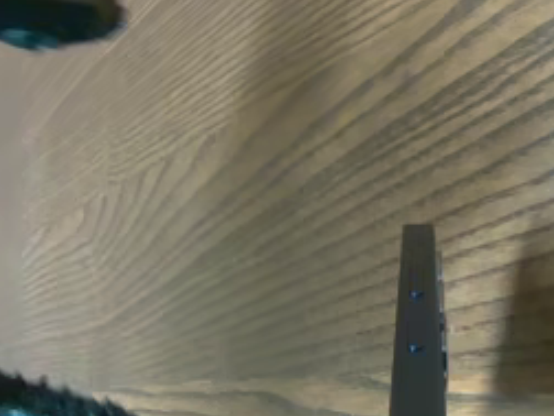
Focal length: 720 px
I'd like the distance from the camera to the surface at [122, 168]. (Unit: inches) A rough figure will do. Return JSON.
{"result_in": 18}
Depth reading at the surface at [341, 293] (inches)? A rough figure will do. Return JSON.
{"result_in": 11}
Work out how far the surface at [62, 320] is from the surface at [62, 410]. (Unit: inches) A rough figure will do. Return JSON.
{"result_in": 15}
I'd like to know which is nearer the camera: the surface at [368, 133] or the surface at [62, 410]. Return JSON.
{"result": "surface at [62, 410]"}
